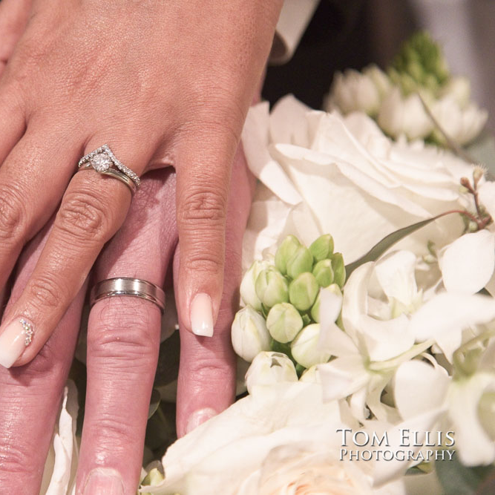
From the camera's viewpoint, the closer of the white orchid at (367, 336) and the white rose at (345, 181) is the white orchid.
